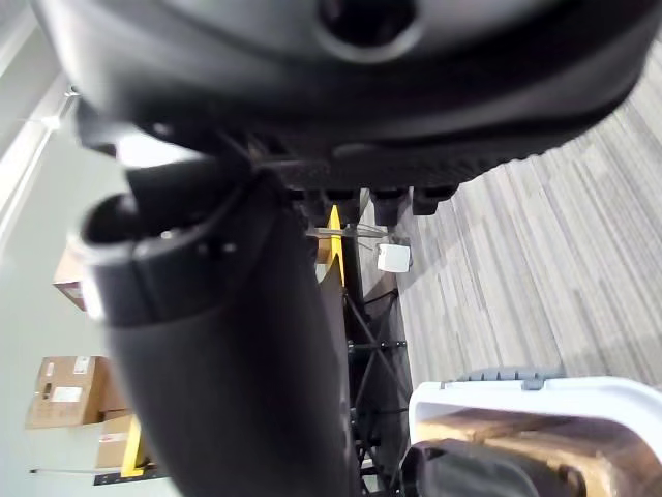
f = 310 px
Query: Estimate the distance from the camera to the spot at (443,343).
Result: 130.3 cm
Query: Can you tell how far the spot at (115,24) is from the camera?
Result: 4.2 cm
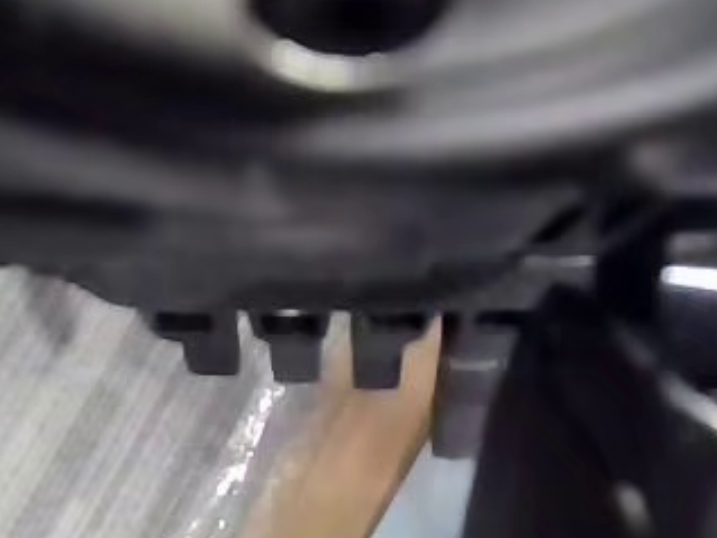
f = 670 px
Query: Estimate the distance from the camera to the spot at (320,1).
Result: 4.8 cm
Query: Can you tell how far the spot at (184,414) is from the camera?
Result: 64.3 cm
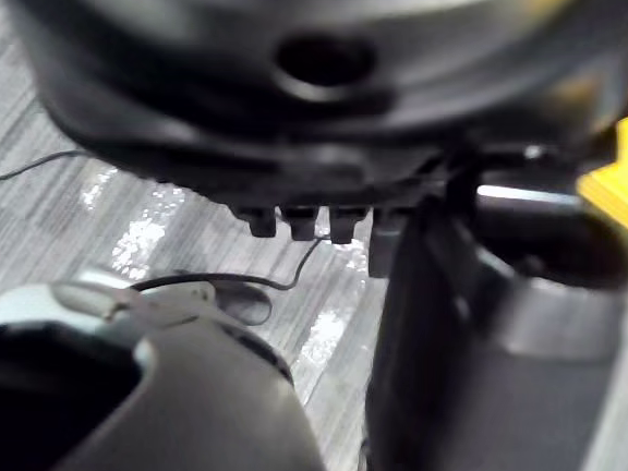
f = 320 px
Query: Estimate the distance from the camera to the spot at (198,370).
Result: 8.3 cm
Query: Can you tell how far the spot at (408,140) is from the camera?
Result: 4.4 cm
